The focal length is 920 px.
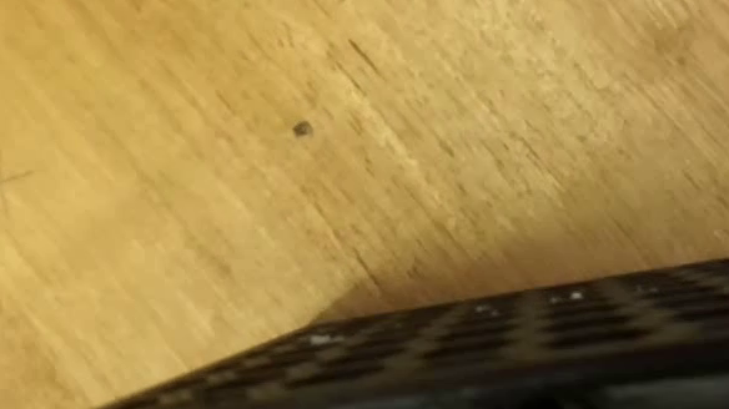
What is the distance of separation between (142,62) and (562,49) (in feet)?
0.355

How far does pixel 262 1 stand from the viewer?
0.242 meters

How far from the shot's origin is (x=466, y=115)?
23.4 cm

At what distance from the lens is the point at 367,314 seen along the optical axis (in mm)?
235

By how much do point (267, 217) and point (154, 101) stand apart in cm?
4.4

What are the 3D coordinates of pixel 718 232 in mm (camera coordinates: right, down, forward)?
(86, 7, 225)

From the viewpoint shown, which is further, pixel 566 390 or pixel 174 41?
pixel 174 41

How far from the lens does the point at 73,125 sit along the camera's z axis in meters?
0.247

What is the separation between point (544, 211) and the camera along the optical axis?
0.230 m

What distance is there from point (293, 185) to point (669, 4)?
10.2 cm

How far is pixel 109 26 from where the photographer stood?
247 millimetres

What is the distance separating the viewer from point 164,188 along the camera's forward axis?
0.243 metres

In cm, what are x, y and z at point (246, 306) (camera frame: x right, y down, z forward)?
(-3.1, 2.7, 23.9)

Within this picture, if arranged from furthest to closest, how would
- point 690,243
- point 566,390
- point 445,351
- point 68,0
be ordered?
point 68,0, point 690,243, point 445,351, point 566,390

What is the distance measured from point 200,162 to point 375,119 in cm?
4.7

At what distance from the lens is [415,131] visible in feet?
0.772

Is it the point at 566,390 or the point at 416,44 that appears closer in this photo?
the point at 566,390

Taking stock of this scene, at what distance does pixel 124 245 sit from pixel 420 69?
91 mm

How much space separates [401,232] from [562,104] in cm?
5.1

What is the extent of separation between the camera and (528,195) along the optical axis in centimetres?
23.1

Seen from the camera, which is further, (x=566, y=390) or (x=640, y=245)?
(x=640, y=245)

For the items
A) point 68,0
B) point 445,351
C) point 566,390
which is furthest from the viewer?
point 68,0

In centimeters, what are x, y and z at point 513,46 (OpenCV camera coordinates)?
(3.7, -3.9, 23.3)
